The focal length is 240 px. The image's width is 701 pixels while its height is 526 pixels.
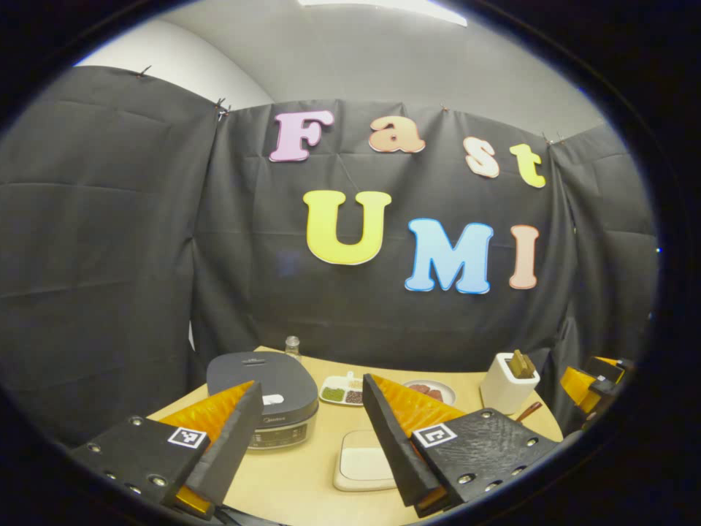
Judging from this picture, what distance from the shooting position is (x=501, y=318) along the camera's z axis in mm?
915

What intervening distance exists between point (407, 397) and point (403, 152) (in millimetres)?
1068

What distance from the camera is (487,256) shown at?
0.911m

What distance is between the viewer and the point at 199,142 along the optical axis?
0.897 metres

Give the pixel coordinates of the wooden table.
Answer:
[296, 482]

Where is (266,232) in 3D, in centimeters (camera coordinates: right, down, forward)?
(-36.7, -15.5, 97.0)

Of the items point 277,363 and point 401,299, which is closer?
point 277,363

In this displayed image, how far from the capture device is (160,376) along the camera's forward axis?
68.3 centimetres

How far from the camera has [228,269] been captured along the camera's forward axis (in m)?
0.976

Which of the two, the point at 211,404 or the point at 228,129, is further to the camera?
the point at 228,129

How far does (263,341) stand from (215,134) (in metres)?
1.327

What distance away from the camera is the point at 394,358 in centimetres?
95.5

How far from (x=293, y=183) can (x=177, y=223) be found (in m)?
0.592

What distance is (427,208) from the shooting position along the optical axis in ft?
3.064

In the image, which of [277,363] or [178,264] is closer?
[277,363]

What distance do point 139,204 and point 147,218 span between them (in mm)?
80

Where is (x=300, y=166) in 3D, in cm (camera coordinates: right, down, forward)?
(-21.6, -51.4, 98.3)

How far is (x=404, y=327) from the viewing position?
952mm
